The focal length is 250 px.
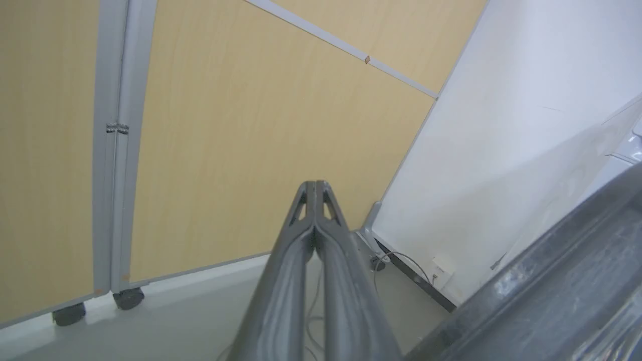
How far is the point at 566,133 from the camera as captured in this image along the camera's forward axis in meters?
0.789

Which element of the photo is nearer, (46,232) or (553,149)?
(46,232)

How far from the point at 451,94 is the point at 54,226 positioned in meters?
1.285

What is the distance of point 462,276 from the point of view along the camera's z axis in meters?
1.005

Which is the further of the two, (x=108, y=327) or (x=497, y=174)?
(x=497, y=174)

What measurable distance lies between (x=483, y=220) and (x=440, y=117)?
458 millimetres

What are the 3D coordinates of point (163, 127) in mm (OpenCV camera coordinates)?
(-304, -94, 475)

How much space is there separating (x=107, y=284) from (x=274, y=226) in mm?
447

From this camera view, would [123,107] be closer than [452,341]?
No

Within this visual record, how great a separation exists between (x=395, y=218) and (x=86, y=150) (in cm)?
112.9

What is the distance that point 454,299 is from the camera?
3.351ft

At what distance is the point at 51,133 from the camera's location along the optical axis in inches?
14.64

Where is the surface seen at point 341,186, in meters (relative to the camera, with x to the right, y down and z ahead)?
(0.085, 0.042, 0.942)

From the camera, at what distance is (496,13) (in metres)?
0.902

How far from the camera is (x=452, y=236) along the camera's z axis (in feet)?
3.371

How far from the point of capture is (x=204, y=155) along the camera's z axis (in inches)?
21.99

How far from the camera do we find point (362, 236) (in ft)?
4.036
